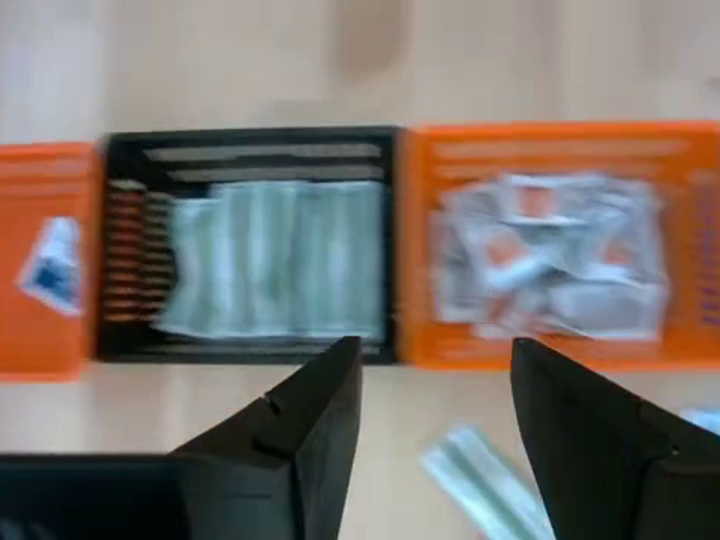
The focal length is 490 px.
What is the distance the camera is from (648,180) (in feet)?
0.820

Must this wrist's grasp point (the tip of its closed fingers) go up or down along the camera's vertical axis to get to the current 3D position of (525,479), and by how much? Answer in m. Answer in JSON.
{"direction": "down", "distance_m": 0.092}

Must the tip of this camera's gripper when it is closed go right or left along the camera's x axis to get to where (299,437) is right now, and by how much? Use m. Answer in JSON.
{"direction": "left", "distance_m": 0.026}

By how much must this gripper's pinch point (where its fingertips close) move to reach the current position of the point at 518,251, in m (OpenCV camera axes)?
(0.062, -0.030, 0.132)

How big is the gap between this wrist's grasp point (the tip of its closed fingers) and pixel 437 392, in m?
0.163

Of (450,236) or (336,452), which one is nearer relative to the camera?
(336,452)

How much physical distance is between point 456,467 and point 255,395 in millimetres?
117

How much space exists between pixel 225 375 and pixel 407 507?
123 mm

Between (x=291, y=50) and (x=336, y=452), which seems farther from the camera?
(x=291, y=50)

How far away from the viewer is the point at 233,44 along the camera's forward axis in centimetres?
29.9

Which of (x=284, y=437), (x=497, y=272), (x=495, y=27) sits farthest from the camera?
(x=495, y=27)

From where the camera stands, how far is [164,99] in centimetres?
30.2

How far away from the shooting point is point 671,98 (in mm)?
262

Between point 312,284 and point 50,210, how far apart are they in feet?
0.552

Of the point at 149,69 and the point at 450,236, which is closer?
the point at 450,236

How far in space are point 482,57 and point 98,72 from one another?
0.764 ft

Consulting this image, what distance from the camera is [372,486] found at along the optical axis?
0.860ft

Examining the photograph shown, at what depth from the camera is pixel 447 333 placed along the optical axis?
0.260 meters

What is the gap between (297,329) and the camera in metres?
0.261

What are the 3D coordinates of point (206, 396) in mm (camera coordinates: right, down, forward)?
(-85, 71, 277)

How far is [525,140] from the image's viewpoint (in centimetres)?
23.3

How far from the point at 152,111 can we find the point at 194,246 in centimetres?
9.1

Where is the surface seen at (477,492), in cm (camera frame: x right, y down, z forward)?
(6.3, 11.9, 25.4)

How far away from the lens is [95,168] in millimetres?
238

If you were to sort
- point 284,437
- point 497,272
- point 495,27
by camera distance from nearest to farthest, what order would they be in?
point 284,437 → point 497,272 → point 495,27

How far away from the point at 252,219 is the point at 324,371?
7.88 inches

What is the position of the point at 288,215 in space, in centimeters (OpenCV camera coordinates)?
(-3.9, -3.0, 27.3)
